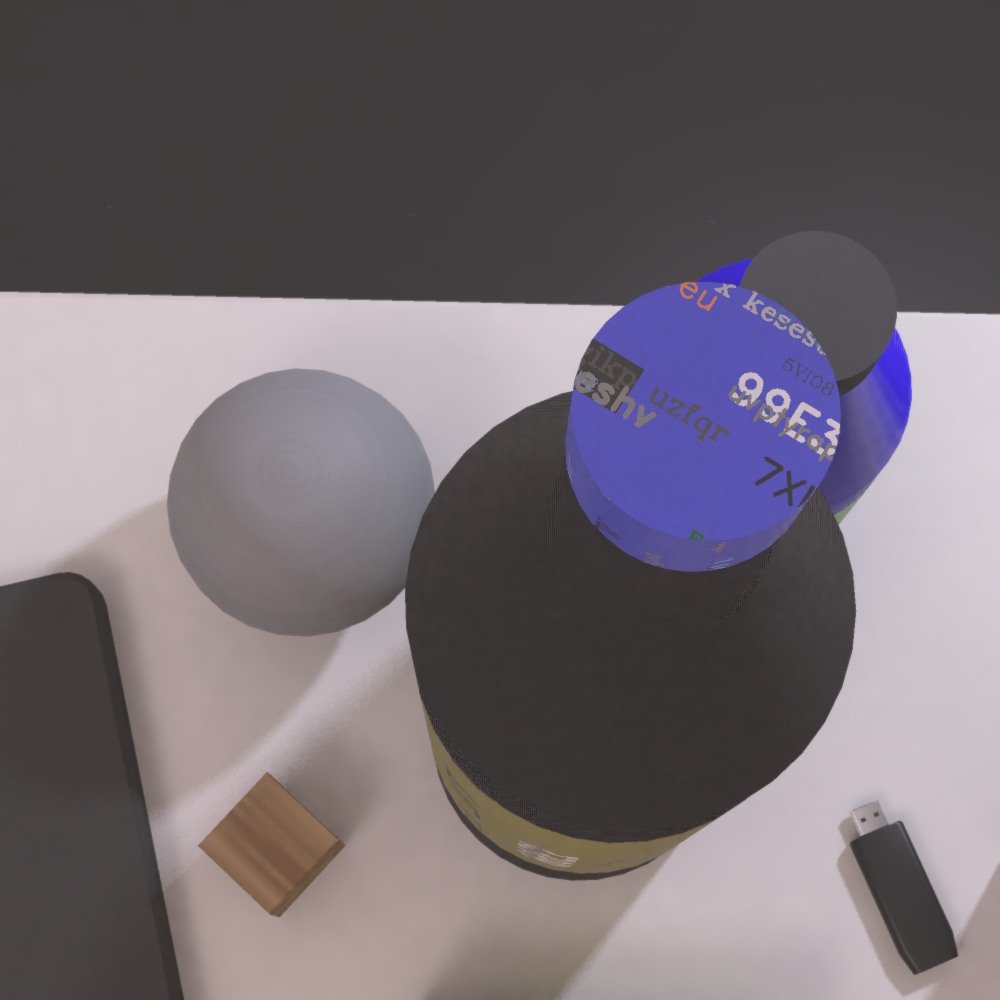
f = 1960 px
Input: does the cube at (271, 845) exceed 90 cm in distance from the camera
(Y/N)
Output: N
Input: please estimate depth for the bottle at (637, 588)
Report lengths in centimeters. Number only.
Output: 24.8
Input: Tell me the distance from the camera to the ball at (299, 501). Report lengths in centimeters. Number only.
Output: 45.7
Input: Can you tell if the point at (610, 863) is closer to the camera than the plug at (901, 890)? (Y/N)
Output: Y
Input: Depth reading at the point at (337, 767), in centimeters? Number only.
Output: 50.8
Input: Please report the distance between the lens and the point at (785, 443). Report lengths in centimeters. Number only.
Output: 21.7
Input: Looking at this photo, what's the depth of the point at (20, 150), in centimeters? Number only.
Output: 124.8
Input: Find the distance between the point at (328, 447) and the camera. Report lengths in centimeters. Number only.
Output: 46.1
